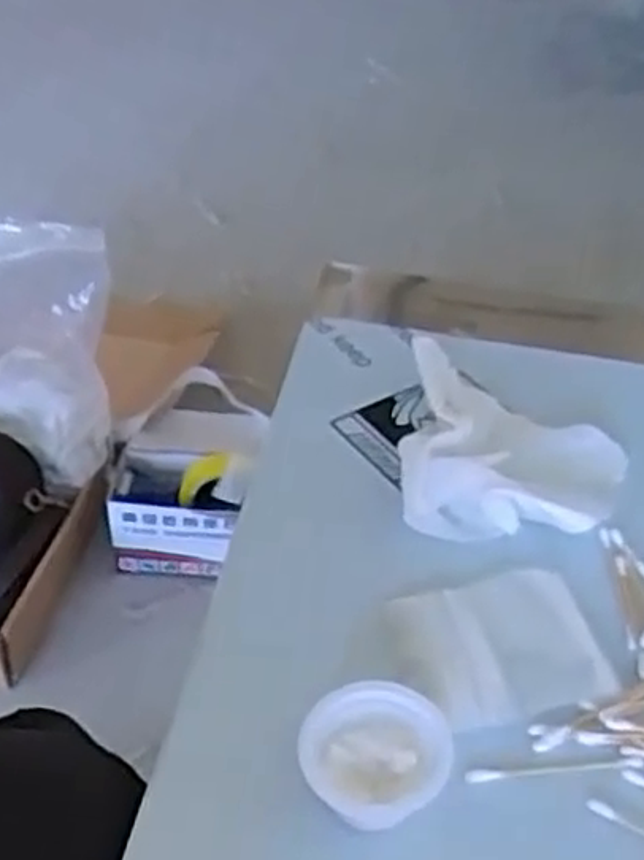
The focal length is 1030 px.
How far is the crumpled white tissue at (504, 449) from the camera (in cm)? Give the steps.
Edge pixels: (398, 455), (625, 455)
Physical size ≈ 11.8 cm
Size in the image = 625 - 398 = 227 px
Distance from the camera = focal length × physical size / size in the image = 1030 × 11.8 / 227 = 53.5 cm
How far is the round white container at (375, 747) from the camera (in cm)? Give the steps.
Edge pixels: (297, 755), (454, 755)
Physical size ≈ 5.9 cm
Size in the image = 454 - 297 = 157 px
Distance from the camera = focal length × physical size / size in the image = 1030 × 5.9 / 157 = 38.7 cm
